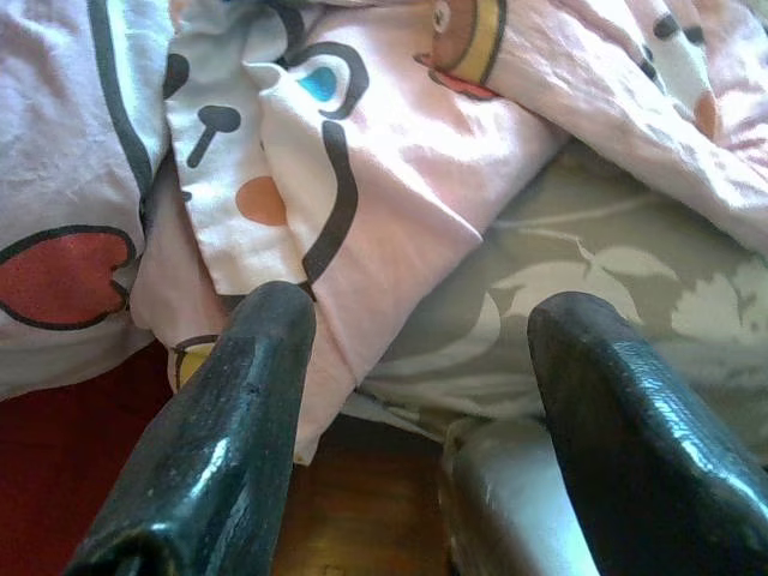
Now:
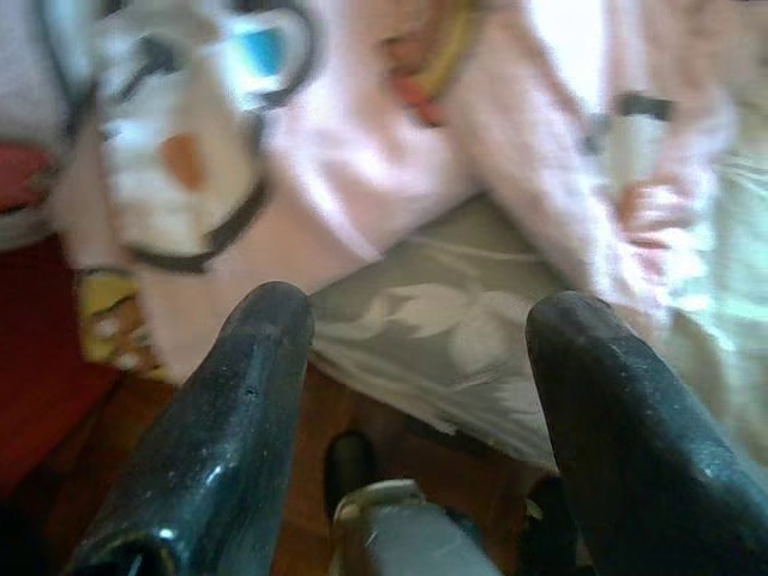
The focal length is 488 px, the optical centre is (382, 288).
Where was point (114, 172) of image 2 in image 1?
[200, 228]
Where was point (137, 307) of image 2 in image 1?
hidden
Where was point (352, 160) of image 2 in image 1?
[428, 143]
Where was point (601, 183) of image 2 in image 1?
[672, 100]
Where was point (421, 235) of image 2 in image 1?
[511, 216]
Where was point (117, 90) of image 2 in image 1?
[186, 156]
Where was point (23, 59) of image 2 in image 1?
[103, 145]
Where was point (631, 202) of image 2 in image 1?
[710, 111]
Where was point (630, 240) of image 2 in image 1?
[730, 146]
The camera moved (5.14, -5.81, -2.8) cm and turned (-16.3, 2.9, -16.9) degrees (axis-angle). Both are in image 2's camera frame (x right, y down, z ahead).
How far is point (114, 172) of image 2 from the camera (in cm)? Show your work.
In image 1: (200, 228)
Lens distortion: small
Without the rotation = (200, 228) rotated by (16.3, -2.9, 16.9) degrees = (202, 14)
Shift in y = 14 − 172 = -158 px
Pixels from centre = 14 − 288 = -274 px
Depth = (focal length × move down − pixels from centre × move ahead) / shift = (488 × (-5.81) − (-274) × (-2.8)) / (-158) = (-2835.28 − 767.2) / (-158) = -3602.48 / (-158) = 22.8 cm
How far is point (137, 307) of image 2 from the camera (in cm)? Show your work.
In image 1: hidden, so can't triangulate
Depth ≈ 25.9 cm
